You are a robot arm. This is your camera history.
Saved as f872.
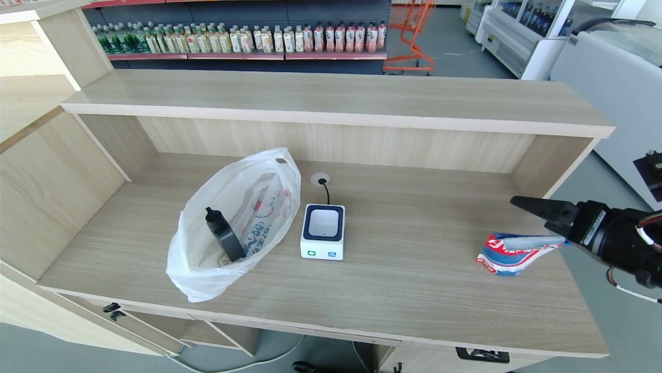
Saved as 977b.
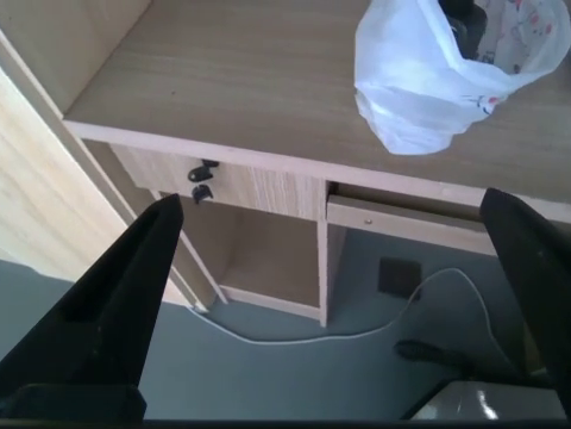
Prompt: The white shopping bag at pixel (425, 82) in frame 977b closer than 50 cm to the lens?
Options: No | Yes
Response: Yes

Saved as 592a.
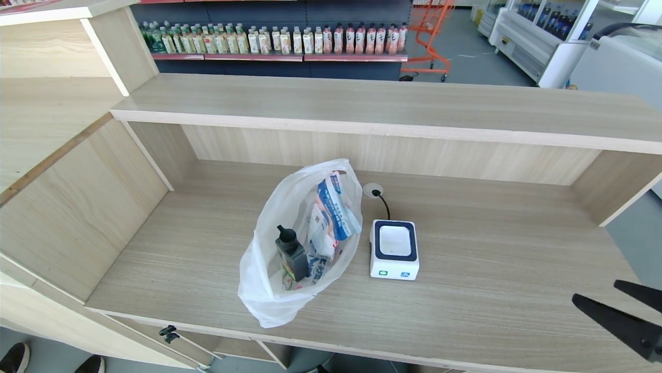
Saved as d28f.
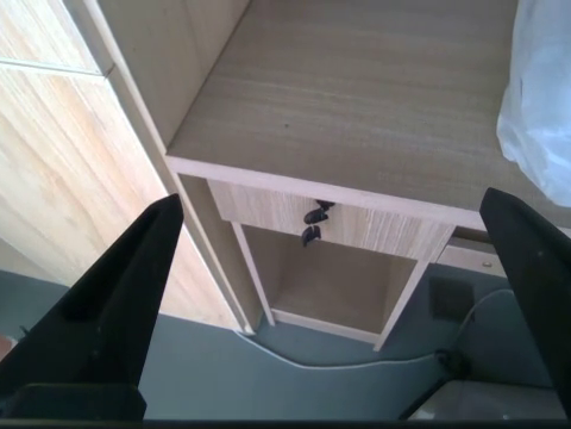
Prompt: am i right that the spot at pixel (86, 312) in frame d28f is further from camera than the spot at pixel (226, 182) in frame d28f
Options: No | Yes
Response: No

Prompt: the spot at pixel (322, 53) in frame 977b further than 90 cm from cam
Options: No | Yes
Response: No

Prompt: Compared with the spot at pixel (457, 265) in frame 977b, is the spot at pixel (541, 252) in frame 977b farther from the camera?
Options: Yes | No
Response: No

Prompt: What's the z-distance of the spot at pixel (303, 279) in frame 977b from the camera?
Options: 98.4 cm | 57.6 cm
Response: 98.4 cm

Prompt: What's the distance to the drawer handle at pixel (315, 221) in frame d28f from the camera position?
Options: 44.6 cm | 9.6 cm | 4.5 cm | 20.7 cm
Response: 44.6 cm

